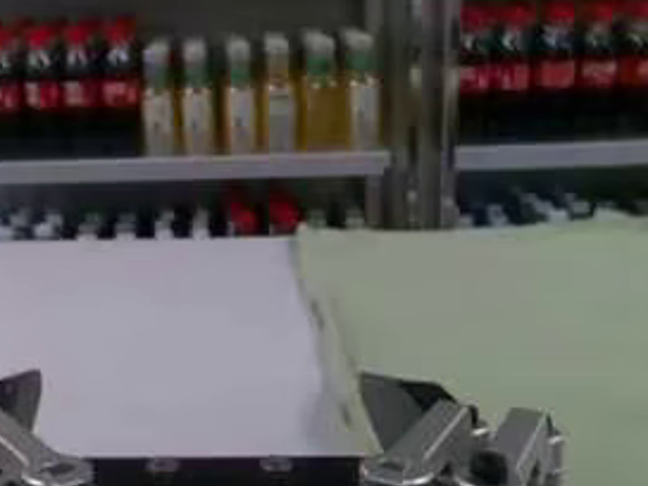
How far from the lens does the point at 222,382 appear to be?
45.1cm

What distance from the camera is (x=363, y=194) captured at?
160.7cm

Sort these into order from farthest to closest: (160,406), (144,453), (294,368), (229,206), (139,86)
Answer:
(229,206)
(139,86)
(294,368)
(160,406)
(144,453)

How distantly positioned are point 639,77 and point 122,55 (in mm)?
872

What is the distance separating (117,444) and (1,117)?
108.1 cm

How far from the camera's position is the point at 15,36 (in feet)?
4.305

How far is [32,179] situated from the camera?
1318 mm

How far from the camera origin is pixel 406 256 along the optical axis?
2.163 feet

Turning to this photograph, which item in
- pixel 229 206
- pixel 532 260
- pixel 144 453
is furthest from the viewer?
pixel 229 206

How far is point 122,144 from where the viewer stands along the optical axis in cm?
135.3

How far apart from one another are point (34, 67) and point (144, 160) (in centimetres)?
25.3

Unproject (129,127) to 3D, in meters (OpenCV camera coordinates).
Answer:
(-0.343, -0.204, 1.356)

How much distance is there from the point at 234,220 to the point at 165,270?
81.8 cm

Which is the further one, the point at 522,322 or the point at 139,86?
the point at 139,86

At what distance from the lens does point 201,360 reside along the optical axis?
0.475m

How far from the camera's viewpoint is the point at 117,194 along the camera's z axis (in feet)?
5.205

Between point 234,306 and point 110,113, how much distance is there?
2.888 ft

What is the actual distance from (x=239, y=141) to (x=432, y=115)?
1.061 ft

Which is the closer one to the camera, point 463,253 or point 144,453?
point 144,453

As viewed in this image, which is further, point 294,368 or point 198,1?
point 198,1

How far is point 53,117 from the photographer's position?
132.1 centimetres

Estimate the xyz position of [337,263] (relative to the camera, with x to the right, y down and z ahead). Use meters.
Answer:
(0.008, 0.015, 0.634)

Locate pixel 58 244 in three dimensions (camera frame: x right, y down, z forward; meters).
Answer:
(-0.234, 0.002, 0.668)
